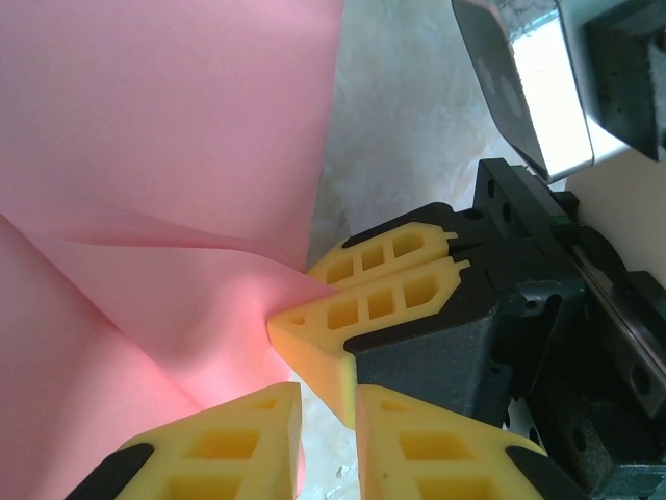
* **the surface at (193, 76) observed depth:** 108 mm.
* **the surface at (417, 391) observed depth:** 108 mm.
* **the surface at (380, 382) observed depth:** 107 mm.
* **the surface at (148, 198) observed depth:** 105 mm.
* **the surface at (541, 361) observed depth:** 103 mm.
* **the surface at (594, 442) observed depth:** 86 mm.
